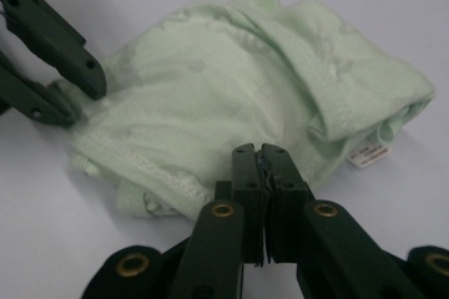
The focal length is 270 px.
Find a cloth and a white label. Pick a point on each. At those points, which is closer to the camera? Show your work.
Cloth: pixel (231, 80), depth ≈ 9.7 cm
White label: pixel (369, 152), depth ≈ 12.5 cm
Depths: 9.7 < 12.5
Closer: cloth
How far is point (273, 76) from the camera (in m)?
0.10
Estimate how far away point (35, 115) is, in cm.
9.8
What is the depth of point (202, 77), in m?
0.10
